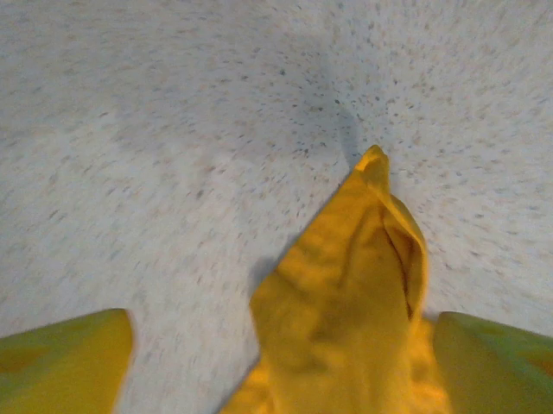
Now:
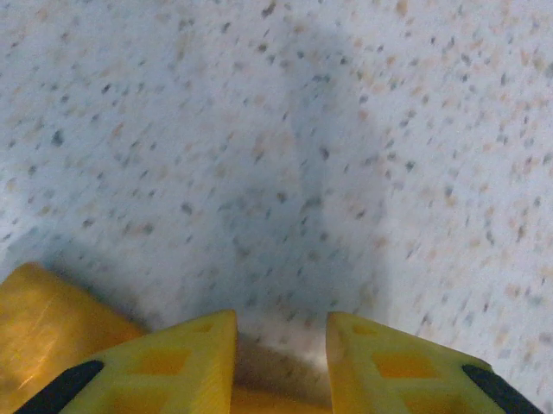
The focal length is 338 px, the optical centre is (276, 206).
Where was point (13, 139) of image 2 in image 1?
[263, 72]
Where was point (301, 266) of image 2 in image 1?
[386, 126]
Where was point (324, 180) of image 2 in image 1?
[395, 92]
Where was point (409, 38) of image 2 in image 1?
[430, 38]
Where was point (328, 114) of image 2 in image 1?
[397, 67]
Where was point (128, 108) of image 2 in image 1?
[312, 61]
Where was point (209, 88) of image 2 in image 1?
[346, 55]
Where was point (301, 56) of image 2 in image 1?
[385, 44]
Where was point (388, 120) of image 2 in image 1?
[422, 70]
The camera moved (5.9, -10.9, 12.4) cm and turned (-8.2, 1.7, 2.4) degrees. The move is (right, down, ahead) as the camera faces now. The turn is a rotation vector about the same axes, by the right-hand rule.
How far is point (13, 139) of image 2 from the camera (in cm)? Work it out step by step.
Match in image 1: (263, 72)
Lens distortion: small
Corrected for the turn = (263, 72) rotated by (8.2, -1.7, -2.4) degrees = (245, 13)
Parallax in x = 245 - 13 = 232 px
Pixels from centre = 245 - 276 = -31 px
Depth = (focal length · move right - pixels from centre · move ahead) / parallax = (338 · 5.9 - (-31) · 12.4) / 232 = (1994.2 - (-384.4)) / 232 = 2378.6 / 232 = 10.3 cm
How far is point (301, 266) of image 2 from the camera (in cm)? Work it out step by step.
Match in image 1: (386, 126)
Lens distortion: small
Corrected for the turn = (386, 126) rotated by (8.2, -1.7, -2.4) degrees = (375, 69)
Parallax in y = 69 - 266 = -197 px
Pixels from centre = 69 - 206 = -137 px
Depth = (focal length · move down - pixels from centre · move ahead) / parallax = (338 · (-10.9) - (-137) · 12.4) / (-197) = (-3684.2 - (-1698.8)) / (-197) = -1985.4 / (-197) = 10.1 cm
